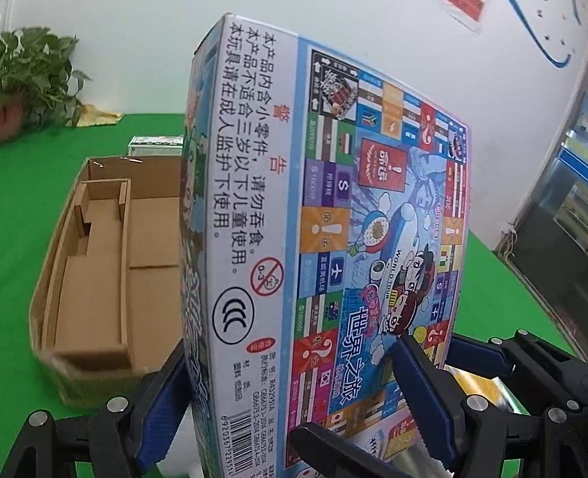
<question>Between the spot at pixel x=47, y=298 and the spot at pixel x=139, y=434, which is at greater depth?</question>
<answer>The spot at pixel x=47, y=298.</answer>
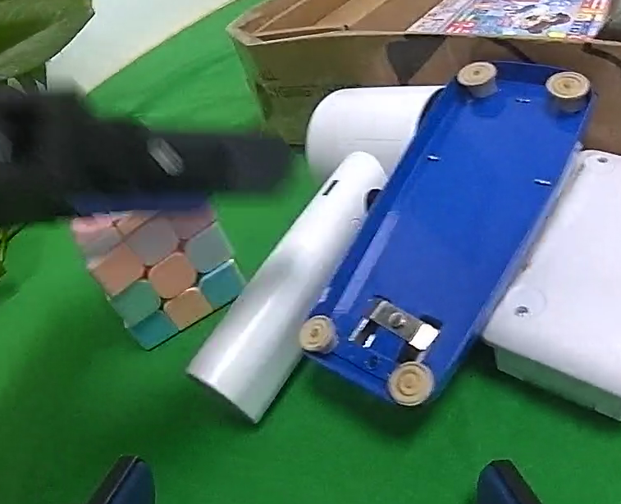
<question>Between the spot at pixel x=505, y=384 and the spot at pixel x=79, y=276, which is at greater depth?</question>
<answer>The spot at pixel x=79, y=276.</answer>
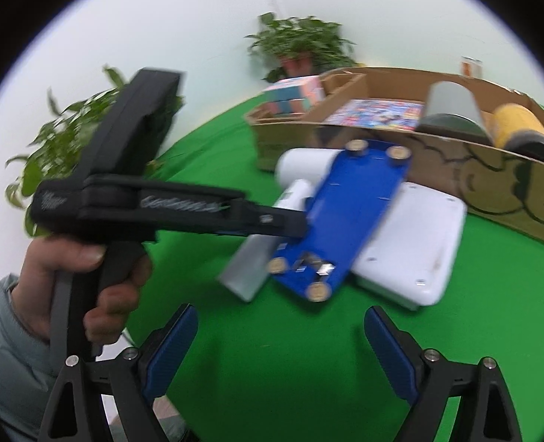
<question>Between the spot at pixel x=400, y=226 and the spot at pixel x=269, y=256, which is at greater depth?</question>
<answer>The spot at pixel x=269, y=256.</answer>
